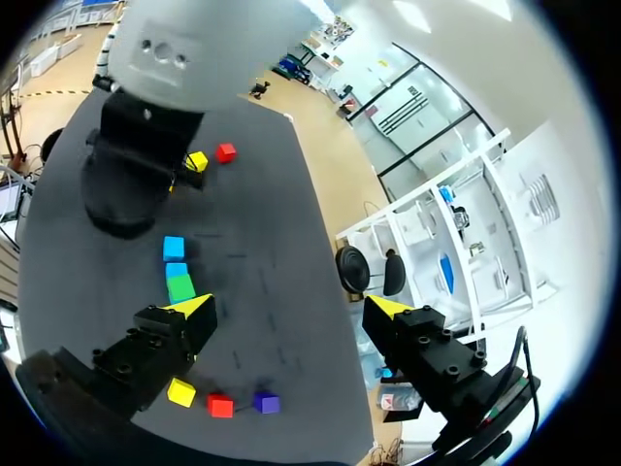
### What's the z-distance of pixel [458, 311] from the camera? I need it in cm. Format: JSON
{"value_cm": 125.4}

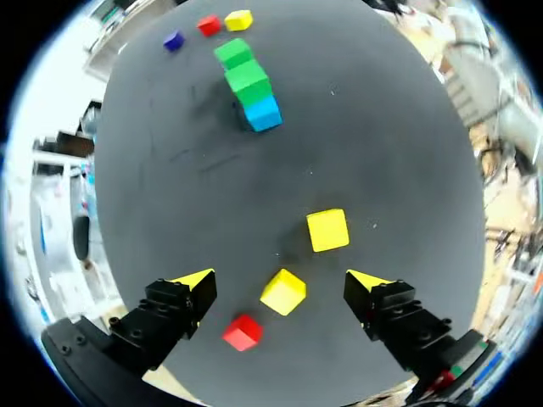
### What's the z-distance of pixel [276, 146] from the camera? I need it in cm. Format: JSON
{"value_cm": 17.5}

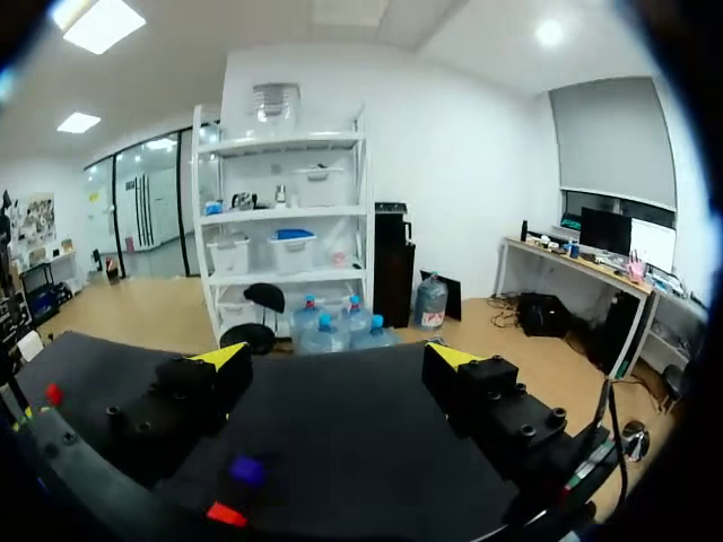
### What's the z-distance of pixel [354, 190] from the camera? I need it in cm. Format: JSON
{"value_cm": 185.9}

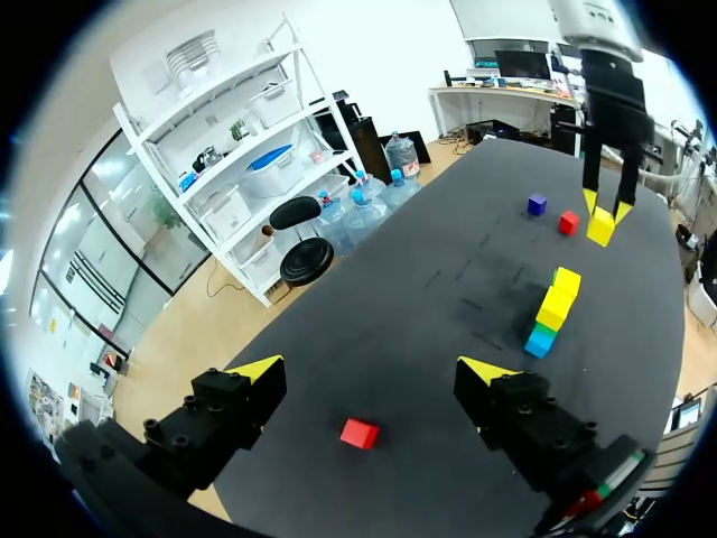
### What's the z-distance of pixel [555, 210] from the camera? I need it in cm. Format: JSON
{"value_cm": 36.3}

